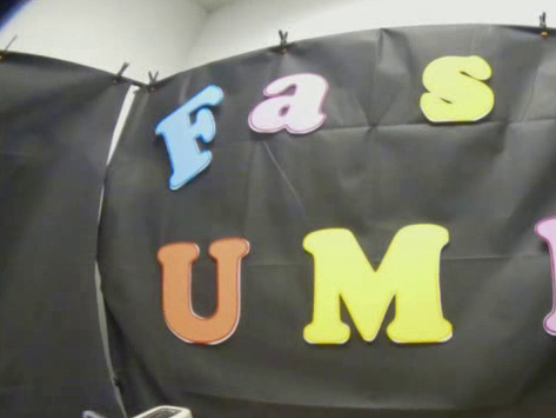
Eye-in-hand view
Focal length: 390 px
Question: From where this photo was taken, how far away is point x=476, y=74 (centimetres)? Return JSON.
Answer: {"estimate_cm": 91.4}

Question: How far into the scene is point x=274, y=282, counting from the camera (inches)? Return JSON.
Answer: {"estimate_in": 38.2}

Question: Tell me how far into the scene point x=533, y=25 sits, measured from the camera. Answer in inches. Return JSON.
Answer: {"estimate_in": 35.2}

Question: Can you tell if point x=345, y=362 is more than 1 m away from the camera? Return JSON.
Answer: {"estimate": false}

